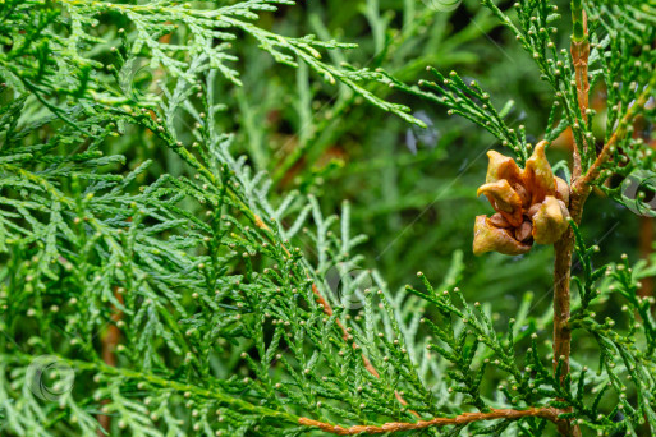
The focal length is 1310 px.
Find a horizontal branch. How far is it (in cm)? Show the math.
Position in the image: (434, 421)
Opposite edges: (298, 423), (562, 410)
Apparent size = sqrt((562 - 298)**2 + (423 - 410)**2) = 264 px
Actual size ~ 4.5 cm
Depth = focal length * actual size / apparent size = 1310 * 4.5 / 264 = 22.3 cm
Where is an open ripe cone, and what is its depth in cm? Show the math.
Position in the image: (521, 205)
Opposite edges: (499, 252), (546, 142)
Apparent size = sqrt((546 - 499)**2 + (252 - 142)**2) = 120 px
Actual size ~ 2.0 cm
Depth = focal length * actual size / apparent size = 1310 * 2.0 / 120 = 21.8 cm
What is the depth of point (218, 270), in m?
0.221
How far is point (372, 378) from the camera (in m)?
0.230
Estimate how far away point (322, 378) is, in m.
0.228
